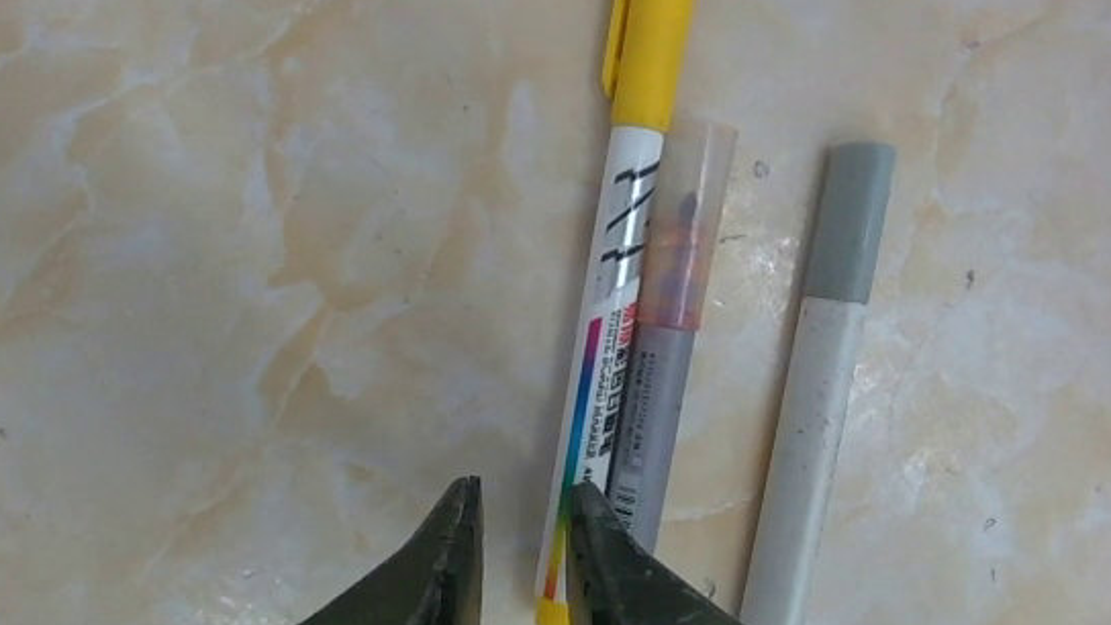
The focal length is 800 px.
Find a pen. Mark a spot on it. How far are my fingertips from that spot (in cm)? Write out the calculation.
Where the fingertips would meet: at (528, 504), depth ≈ 14.9 cm
Pen: at (701, 150), depth ≈ 15.6 cm
Ahead = object depth - fingertip depth = 15.6 - 14.9 = 0.7 cm
Right of the fingertips ≈ 3.4 cm
Down from the fingertips ≈ -6.8 cm
Distance = √(ahead² + right² + down²) = √(0.7² + 3.4² + (-6.8)²) = 7.6 cm
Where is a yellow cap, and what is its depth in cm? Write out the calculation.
Location: (638, 27)
Edge pixels: (612, 7), (688, 22)
Apparent size = √((688 - 612)² + (22 - 7)²) = 77 px
Real size ≈ 1.4 cm
Depth = focal length · real size / apparent size = 800 · 1.4 / 77 = 14.5 cm
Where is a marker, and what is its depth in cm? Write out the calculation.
Location: (860, 174)
Edge pixels: (785, 386), (845, 398)
Apparent size = √((845 - 785)² + (398 - 386)²) = 61 px
Real size ≈ 1.2 cm
Depth = focal length · real size / apparent size = 800 · 1.2 / 61 = 15.7 cm
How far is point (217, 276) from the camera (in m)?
0.153
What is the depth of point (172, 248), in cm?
15.2
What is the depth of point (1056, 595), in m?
0.180
